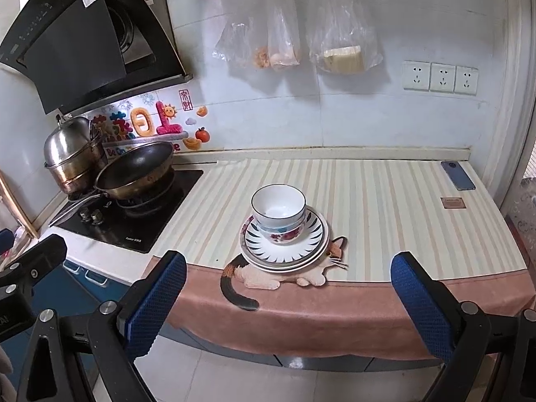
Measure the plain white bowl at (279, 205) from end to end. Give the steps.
Physical size ≈ 11.3 cm
Edges: (251, 206), (305, 206)
Apparent size = 305 - 251 = 54 px
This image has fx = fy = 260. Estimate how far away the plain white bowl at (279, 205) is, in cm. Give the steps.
Depth = focal length · physical size / apparent size = 260 · 11.3 / 54 = 54.4 cm
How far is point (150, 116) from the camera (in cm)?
88.9
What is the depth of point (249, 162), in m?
0.92
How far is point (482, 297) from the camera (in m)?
0.38
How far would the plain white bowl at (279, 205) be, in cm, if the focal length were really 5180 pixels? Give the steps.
Depth = focal length · physical size / apparent size = 5180 · 11.3 / 54 = 1084.0 cm
